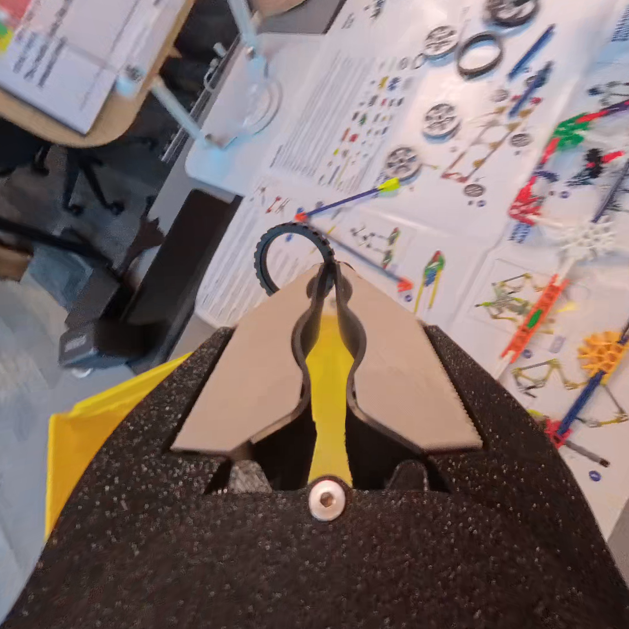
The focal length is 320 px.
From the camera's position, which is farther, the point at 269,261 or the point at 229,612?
the point at 269,261

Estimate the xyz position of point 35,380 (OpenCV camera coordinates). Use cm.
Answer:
(-147.1, 34.2, 181.1)

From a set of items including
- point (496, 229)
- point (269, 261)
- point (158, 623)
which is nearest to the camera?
point (158, 623)

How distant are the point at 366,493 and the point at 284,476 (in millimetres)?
262

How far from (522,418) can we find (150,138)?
82.73 inches

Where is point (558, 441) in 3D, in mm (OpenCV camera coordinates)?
(175, 90, 218)

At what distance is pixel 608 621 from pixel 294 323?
8.1 cm

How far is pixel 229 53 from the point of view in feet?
1.634

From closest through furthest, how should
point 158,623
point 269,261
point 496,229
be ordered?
point 158,623 → point 496,229 → point 269,261

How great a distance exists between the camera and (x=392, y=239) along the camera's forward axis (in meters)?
0.301

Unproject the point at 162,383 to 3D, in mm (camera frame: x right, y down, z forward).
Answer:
(-37, 17, 83)

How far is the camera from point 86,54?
25.1 cm

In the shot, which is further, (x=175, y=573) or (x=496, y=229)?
(x=496, y=229)

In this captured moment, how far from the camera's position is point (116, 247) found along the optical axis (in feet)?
5.636

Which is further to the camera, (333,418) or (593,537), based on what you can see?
(333,418)

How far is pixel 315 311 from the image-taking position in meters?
0.106

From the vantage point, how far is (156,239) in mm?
467

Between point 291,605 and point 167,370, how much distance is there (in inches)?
10.01

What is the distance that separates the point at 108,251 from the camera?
174.7 cm

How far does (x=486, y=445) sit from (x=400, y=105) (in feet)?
1.200

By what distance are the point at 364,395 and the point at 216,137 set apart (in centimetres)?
47.7

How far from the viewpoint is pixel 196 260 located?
42.2 centimetres

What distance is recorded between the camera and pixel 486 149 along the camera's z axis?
0.903ft
